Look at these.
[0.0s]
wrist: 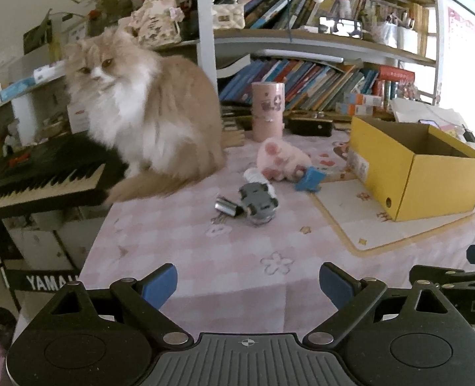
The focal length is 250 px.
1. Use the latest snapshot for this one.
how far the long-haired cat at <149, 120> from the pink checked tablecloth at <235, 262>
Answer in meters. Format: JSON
{"estimate_m": 0.293}
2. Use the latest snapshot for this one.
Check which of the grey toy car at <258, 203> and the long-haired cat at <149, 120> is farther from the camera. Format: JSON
{"estimate": "long-haired cat"}
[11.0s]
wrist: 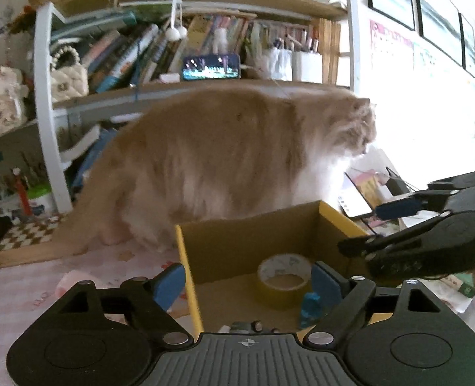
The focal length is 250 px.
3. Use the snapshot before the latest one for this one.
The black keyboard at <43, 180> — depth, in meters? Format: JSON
{"estimate_m": 0.541}
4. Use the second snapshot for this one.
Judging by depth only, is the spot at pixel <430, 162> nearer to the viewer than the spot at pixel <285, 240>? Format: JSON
{"estimate": false}
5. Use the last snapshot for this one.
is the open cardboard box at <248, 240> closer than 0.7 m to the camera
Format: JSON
{"estimate": true}
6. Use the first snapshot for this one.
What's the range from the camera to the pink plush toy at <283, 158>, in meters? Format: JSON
{"estimate_m": 0.433}
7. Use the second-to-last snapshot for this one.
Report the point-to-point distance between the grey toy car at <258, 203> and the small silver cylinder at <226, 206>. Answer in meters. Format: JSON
{"estimate_m": 0.059}
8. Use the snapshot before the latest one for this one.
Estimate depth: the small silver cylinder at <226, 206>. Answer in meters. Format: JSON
{"estimate_m": 0.375}
